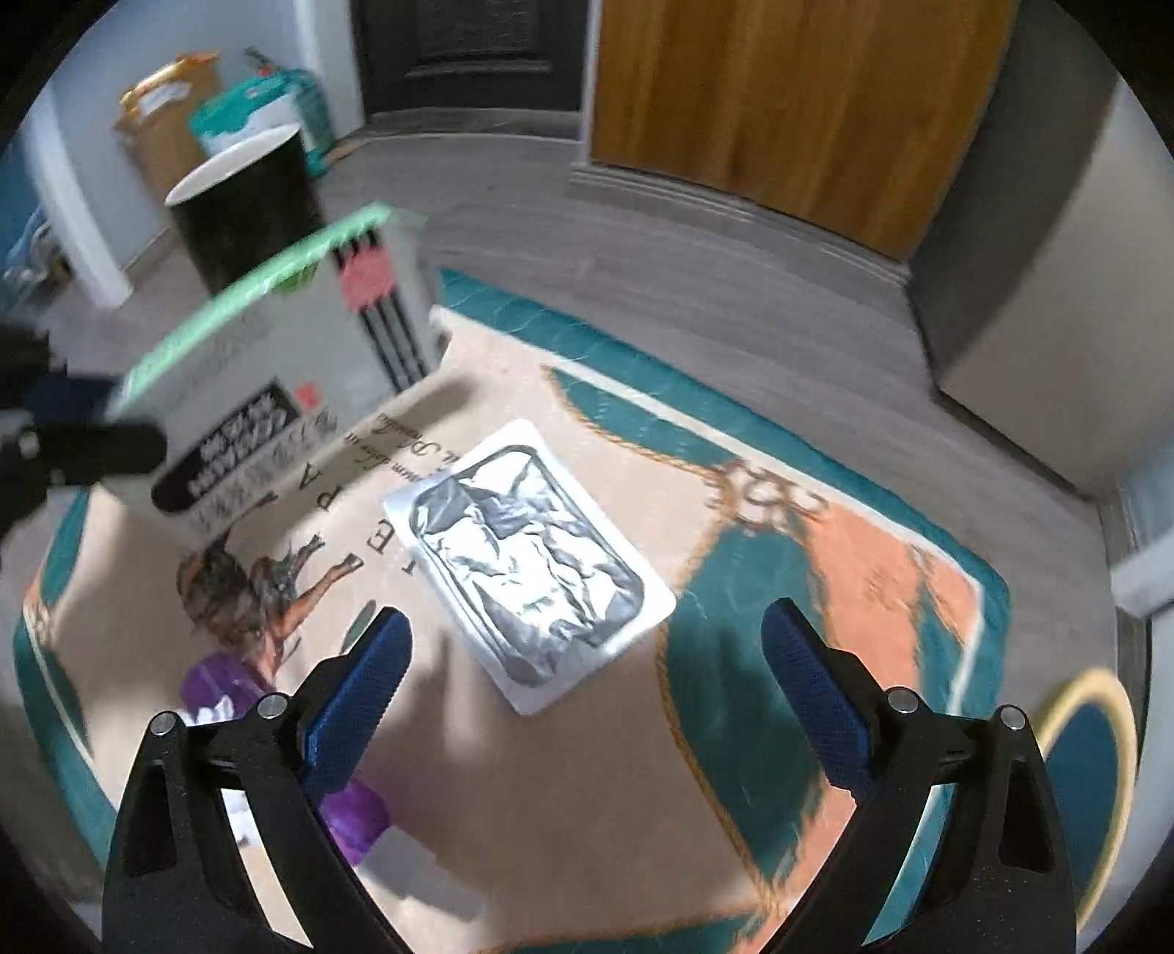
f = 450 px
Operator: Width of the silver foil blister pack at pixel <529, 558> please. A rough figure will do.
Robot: 0.07 m
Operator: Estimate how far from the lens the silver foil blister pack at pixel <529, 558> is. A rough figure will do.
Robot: 0.17 m
